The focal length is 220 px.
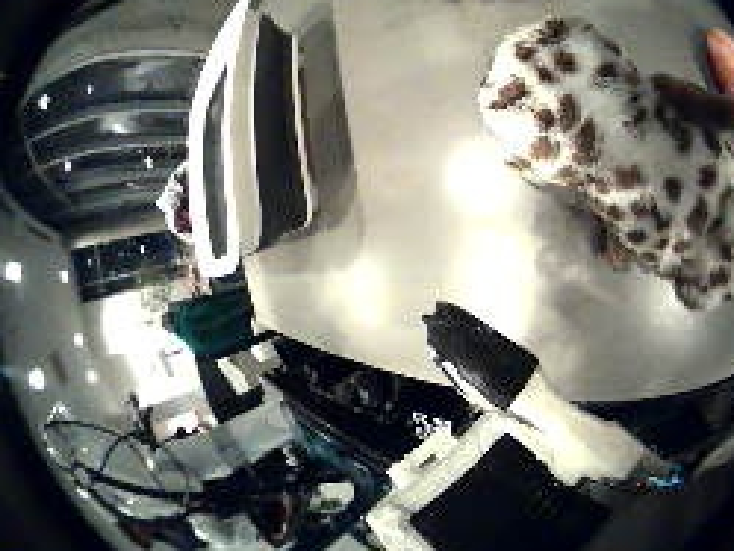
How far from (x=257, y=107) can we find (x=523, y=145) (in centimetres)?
24.4

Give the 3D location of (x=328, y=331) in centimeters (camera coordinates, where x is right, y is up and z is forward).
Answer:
(-5.9, -8.6, 33.7)

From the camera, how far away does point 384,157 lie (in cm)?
19.6

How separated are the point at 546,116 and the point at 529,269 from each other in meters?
0.111

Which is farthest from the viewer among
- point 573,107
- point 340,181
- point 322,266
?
point 322,266

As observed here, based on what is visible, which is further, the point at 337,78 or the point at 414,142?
the point at 337,78

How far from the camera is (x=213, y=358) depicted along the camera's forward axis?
1118 mm

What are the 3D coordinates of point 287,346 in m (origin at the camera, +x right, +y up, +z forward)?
(-0.495, -0.438, 1.323)

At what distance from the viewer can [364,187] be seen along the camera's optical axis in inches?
8.77

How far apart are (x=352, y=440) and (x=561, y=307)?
1.005 ft

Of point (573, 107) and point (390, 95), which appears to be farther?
point (390, 95)

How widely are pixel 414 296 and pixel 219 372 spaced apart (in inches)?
42.51

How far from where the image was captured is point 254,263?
0.503 metres

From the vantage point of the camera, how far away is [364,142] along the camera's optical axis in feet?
0.685

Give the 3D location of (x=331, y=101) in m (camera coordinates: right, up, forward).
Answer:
(-0.051, 0.214, 0.226)

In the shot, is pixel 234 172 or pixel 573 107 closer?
pixel 573 107

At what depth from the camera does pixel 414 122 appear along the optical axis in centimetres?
16.5

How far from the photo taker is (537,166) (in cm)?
7.7

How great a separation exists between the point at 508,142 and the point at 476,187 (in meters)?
0.072

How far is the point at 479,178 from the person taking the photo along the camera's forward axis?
5.60 inches

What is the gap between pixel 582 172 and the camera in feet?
0.204

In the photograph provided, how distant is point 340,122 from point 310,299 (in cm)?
25.6

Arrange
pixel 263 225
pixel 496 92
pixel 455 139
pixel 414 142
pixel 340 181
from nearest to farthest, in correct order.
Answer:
pixel 496 92
pixel 455 139
pixel 414 142
pixel 263 225
pixel 340 181
